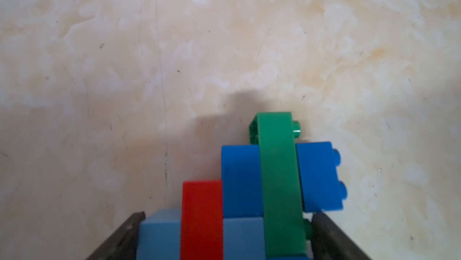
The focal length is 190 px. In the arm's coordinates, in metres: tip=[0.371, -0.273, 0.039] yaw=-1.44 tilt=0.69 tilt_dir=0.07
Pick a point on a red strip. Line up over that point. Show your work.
Red strip: pixel (202, 227)
Where the gripper would land: (225, 209)
Gap right in the picture ≈ -0.012 m
Gap up in the picture ≈ 0.004 m
Picture right, in the arm's axes = (cos(yaw), sin(yaw)) = (cos(-1.44), sin(-1.44)) = (0.130, -0.991)
Picture up, in the arm's axes = (-sin(yaw), cos(yaw)) = (0.991, 0.130)
Move = gap right · picture right + gap up · picture up = -0.012 · (0.130, -0.991) + 0.004 · (0.991, 0.130) = (0.002, 0.012) m
Target = tip + move = (0.371, -0.273) + (0.002, 0.012) = (0.373, -0.261) m
Length of the move = √(0.002² + 0.012²) = 0.012 m
Lined up already (within 0.02 m)? 0.012 < 0.02, so yes
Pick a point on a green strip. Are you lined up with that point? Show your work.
Green strip: pixel (277, 176)
Where the gripper would land: (225, 209)
Gap right in the picture ≈ 0.021 m
Gap up in the picture ≈ 0.021 m
Picture right, in the arm's axes = (cos(yaw), sin(yaw)) = (cos(-1.44), sin(-1.44)) = (0.130, -0.991)
Picture up, in the arm's axes = (-sin(yaw), cos(yaw)) = (0.991, 0.130)
Move = gap right · picture right + gap up · picture up = 0.021 · (0.130, -0.991) + 0.021 · (0.991, 0.130) = (0.024, -0.018) m
Target = tip + move = (0.371, -0.273) + (0.024, -0.018) = (0.395, -0.291) m
Length of the move = √(0.024² + (-0.018)²) = 0.030 m
Lined up (within 0.02 m)? 0.030 ≥ 0.02, so no
